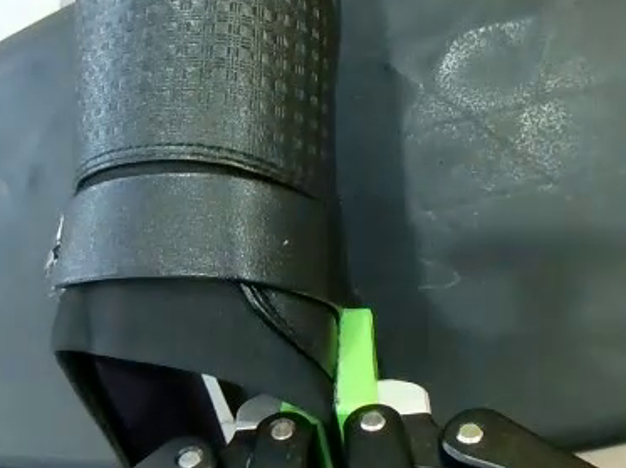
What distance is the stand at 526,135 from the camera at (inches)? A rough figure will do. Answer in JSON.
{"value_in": 9}

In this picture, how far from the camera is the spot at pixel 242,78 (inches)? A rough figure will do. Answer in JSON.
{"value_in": 5}

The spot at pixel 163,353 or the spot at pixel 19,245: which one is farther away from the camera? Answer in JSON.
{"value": "spot at pixel 19,245"}

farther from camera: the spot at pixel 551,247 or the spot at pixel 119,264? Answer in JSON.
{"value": "spot at pixel 551,247"}

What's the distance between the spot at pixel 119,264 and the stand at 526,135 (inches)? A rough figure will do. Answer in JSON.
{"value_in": 7}

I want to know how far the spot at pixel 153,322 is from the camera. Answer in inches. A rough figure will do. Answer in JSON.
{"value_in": 4}

